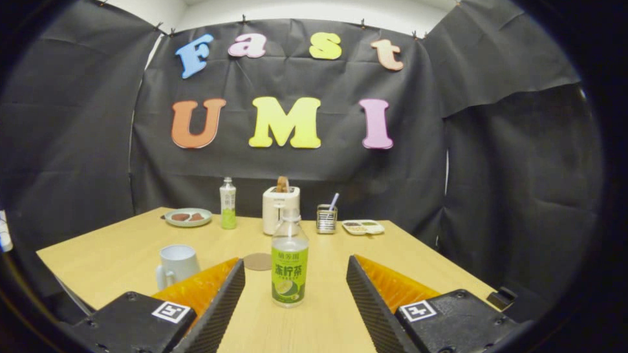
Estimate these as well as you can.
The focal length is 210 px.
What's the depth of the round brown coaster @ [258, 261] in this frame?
around 488 mm

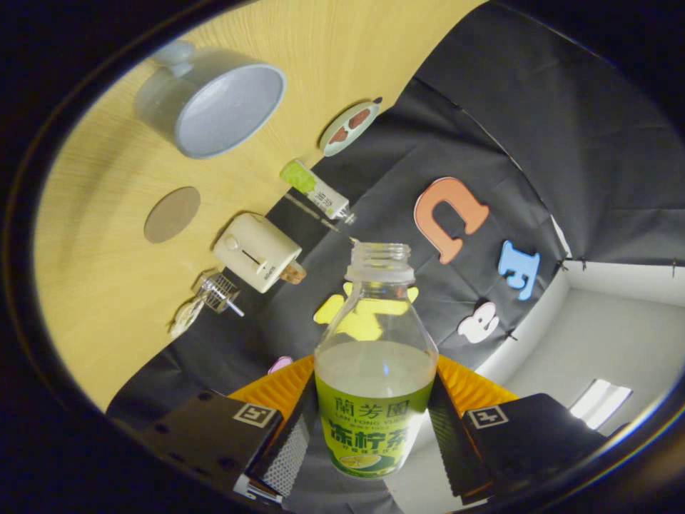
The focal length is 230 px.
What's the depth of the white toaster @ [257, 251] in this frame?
around 467 mm

